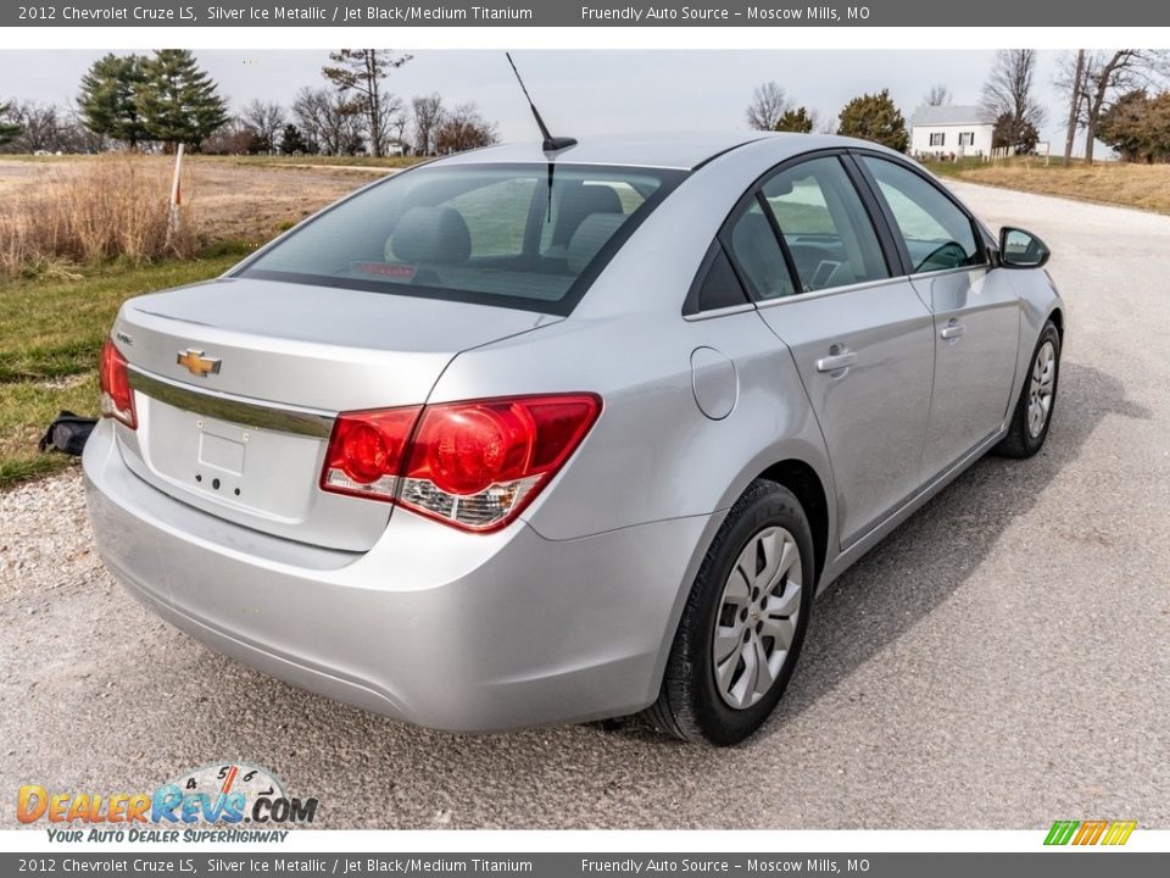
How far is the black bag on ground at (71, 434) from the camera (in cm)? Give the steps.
Edge pixels: (70, 411), (51, 453)
Actual span ≈ 23.8 cm
Apparent span = √((70 - 51)² + (453 - 411)²) = 46 px
Focal length ≈ 980 px
Depth = focal length · actual span / apparent span = 980 · 23.8 / 46 = 507.0 cm
